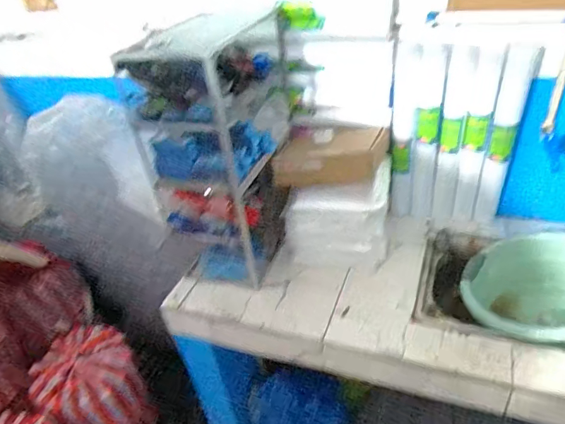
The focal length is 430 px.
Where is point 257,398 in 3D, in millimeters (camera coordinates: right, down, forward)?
(-83, 633, 1426)

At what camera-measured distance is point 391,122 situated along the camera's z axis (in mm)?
1185

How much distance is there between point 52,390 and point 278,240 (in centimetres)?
84.4

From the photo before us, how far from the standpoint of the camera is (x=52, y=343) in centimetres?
143.8

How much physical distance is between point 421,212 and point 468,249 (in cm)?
17.2

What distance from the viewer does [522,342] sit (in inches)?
36.54

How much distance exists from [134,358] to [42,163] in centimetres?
72.5

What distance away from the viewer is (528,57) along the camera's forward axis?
3.280 feet

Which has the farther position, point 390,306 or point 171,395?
point 171,395

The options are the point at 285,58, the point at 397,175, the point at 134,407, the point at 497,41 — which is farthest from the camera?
the point at 134,407

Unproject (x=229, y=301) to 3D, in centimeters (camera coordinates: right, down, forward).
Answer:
(-13.9, 23.7, 111.8)

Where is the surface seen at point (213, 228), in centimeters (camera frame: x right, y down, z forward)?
(-18.0, 4.3, 111.4)

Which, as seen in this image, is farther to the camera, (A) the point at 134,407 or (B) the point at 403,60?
(A) the point at 134,407

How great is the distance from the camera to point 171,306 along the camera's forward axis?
112.4cm

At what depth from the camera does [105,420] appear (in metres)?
1.33

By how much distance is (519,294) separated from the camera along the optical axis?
1103 millimetres

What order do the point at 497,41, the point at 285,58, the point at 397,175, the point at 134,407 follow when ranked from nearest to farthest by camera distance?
the point at 497,41, the point at 285,58, the point at 397,175, the point at 134,407

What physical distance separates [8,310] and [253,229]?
2.753ft

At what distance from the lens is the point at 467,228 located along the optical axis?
47.16 inches

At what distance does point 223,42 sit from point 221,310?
637 millimetres

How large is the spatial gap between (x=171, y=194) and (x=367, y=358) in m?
0.61

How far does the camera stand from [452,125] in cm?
112.7

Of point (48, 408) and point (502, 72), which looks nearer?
point (502, 72)
